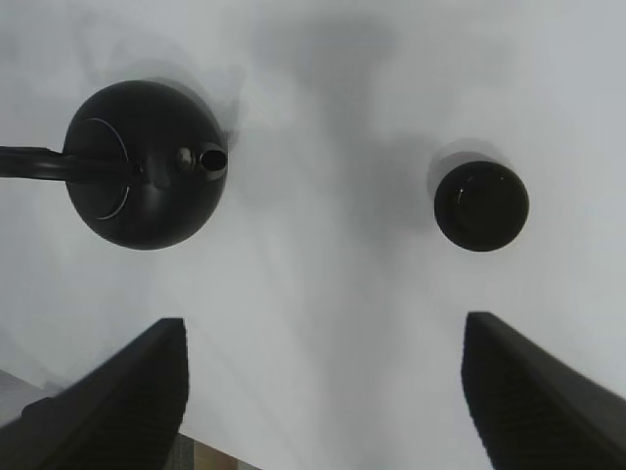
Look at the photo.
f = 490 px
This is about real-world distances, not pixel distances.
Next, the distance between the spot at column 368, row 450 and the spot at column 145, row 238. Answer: 219 millimetres
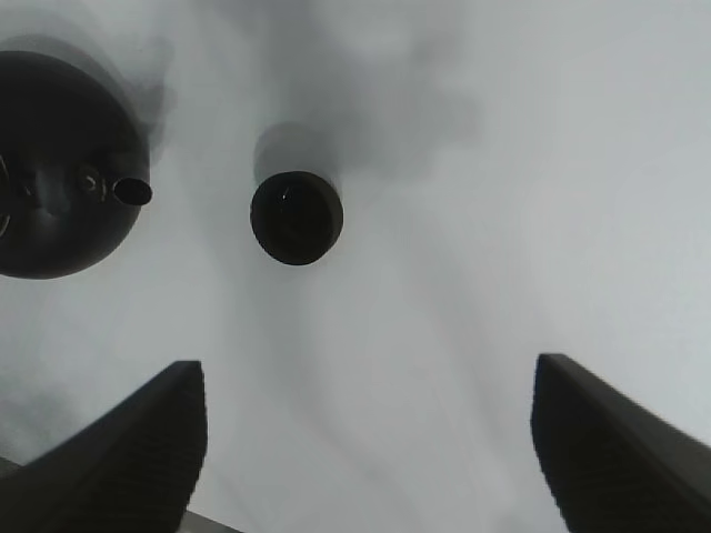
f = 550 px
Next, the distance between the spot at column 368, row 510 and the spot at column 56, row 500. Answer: 325 millimetres
